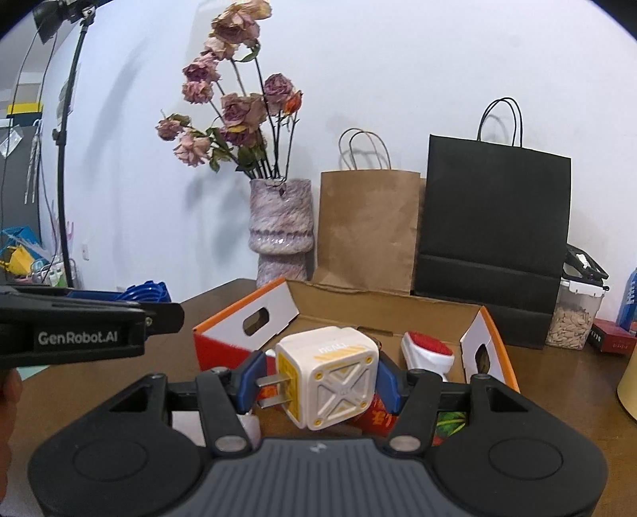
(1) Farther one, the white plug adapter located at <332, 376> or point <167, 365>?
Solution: point <167, 365>
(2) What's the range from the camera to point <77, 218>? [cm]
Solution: 116.1 cm
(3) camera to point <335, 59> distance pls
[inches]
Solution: 19.9 in
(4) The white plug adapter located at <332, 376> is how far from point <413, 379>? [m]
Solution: 0.033 m
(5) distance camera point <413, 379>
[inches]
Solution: 3.8 in
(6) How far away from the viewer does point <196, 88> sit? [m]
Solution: 0.462 m
